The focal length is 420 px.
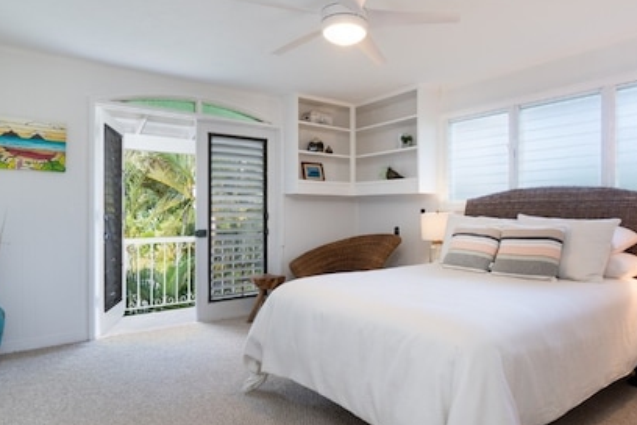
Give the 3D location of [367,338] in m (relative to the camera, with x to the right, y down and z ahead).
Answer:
(0.23, 0.57, 1.88)

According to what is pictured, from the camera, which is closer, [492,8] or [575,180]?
[492,8]

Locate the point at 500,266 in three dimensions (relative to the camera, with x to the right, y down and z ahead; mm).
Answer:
(1239, 365, 2725)

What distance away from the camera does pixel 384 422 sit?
1.74 metres

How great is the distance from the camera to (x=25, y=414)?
2.52 m

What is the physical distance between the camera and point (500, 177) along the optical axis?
384 cm

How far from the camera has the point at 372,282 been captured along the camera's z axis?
2541mm

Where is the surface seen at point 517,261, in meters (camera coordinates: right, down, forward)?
(1.32, 0.32, 2.64)

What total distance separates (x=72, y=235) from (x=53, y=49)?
60.8 inches

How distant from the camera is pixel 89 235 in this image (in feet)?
13.1

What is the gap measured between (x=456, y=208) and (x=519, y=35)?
68.7 inches

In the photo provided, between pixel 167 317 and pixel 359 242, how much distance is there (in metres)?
2.28

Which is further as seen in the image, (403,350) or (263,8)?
(263,8)

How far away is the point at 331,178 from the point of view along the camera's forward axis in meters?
5.26

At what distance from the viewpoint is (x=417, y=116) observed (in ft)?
14.2

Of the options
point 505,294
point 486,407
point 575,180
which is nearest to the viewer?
point 486,407

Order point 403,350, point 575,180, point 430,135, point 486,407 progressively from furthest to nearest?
point 430,135 → point 575,180 → point 403,350 → point 486,407

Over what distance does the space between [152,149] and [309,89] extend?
289cm

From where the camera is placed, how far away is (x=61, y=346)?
382 centimetres

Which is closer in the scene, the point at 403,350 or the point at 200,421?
the point at 403,350

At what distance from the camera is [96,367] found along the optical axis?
3265mm

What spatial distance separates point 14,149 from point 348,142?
131 inches

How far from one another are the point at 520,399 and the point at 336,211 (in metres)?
3.92
